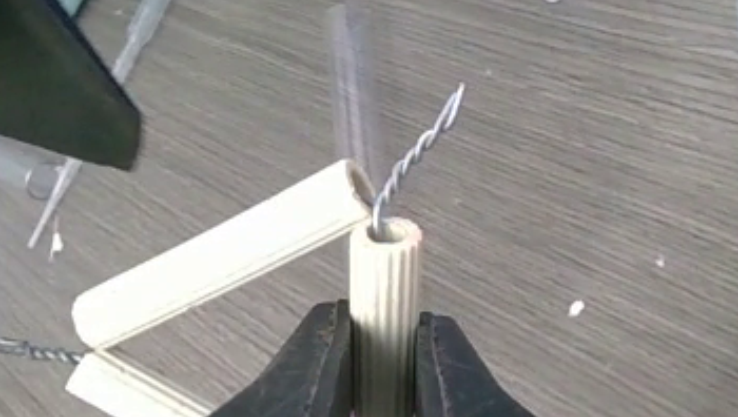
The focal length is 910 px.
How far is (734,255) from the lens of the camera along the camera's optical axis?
256 mm

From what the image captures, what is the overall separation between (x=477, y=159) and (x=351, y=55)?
83 millimetres

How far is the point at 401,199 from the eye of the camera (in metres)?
0.334

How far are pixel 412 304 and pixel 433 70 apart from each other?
0.223m

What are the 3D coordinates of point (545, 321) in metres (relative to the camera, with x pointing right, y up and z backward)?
(0.055, -0.036, -0.285)

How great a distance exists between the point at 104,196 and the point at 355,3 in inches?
6.19

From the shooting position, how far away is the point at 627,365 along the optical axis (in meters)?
0.265

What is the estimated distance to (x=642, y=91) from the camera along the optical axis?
291mm

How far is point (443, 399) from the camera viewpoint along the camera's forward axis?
101 mm

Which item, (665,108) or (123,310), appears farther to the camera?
(665,108)

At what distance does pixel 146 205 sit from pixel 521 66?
19.1cm

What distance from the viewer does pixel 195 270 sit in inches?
5.69

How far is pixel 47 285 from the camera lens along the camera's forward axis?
1.464 ft

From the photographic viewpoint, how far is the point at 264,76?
401mm

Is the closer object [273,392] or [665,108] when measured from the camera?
[273,392]

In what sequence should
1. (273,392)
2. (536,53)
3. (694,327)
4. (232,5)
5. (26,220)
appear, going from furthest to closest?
(26,220)
(232,5)
(536,53)
(694,327)
(273,392)

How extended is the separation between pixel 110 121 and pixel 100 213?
253 mm

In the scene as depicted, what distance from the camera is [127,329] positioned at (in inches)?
5.87

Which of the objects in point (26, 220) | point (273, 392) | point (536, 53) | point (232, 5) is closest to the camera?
point (273, 392)

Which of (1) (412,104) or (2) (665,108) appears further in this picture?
(1) (412,104)

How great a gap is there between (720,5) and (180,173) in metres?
0.239

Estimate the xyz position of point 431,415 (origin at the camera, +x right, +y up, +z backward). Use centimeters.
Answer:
(0.7, -2.2, -9.8)

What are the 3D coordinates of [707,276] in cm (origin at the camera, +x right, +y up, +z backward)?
(9.8, -2.0, -25.9)
